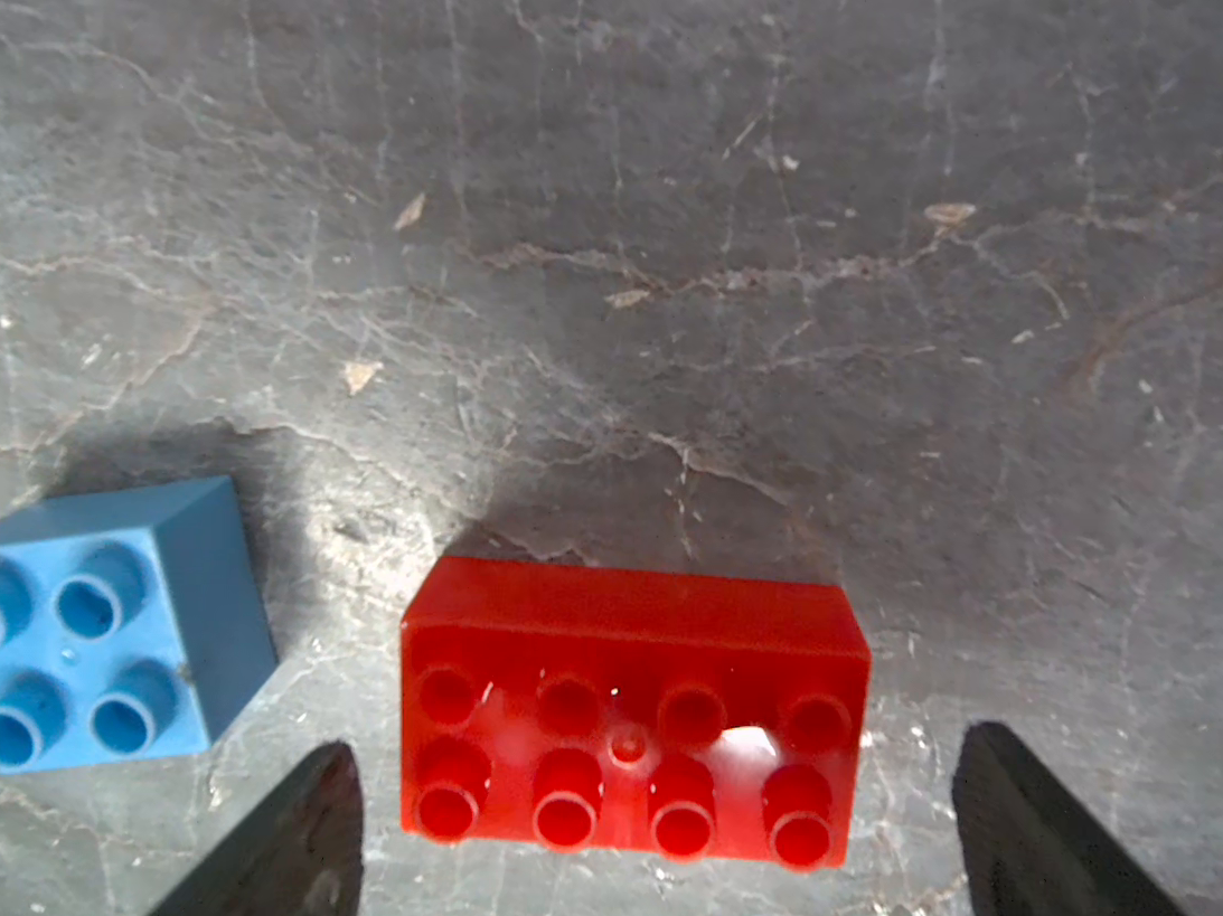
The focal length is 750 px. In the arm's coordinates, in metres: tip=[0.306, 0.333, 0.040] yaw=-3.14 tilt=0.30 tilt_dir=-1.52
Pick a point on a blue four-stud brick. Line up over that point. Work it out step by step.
Blue four-stud brick: pixel (104, 632)
Spot straight below the gripper: (657, 763)
Offset right in the picture ≈ -0.073 m
Offset up in the picture ≈ 0.017 m
Picture right, in the arm's axes = (cos(yaw), sin(yaw)) = (cos(-3.14), sin(-3.14)) = (-1.000, -0.002)
Picture up, in the arm's axes = (-sin(yaw), cos(yaw)) = (0.002, -1.000)
Move = offset right × picture right + offset up × picture up = -0.073 × (-1.000, -0.002) + 0.017 × (0.002, -1.000) = (0.073, -0.017) m
Target = tip + move = (0.306, 0.333) + (0.073, -0.017) = (0.379, 0.316) m
Distance to move = √(0.073² + (-0.017)²) = 0.075 m
Lined up before the move (within 0.02 m)? 0.075 ≥ 0.02, so no
